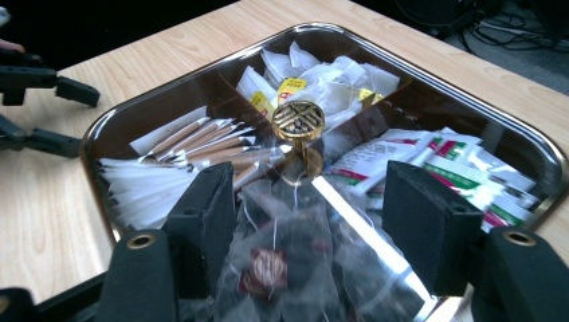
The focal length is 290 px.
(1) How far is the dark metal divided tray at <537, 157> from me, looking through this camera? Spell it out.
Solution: Nineteen centimetres
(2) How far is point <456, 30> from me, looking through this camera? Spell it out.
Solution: One hundred forty-six centimetres
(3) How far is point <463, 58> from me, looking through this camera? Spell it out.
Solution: Thirty-four centimetres
